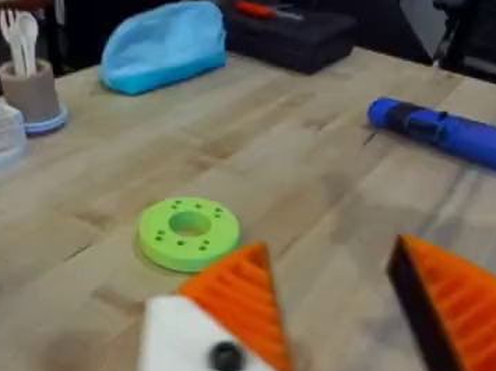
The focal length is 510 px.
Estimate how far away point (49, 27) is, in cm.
269.2
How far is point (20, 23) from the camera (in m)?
0.576
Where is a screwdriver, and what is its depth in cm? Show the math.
Pixel: (484, 144)
Edge pixels: (459, 156), (471, 120)
Size in pixels = √((471 − 459)² + (156 − 120)²) = 38 px
Actual size ≈ 4.3 cm
Depth = focal length × actual size ÷ size in pixels = 510 × 4.3 ÷ 38 = 57.7 cm
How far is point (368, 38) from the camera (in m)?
1.694
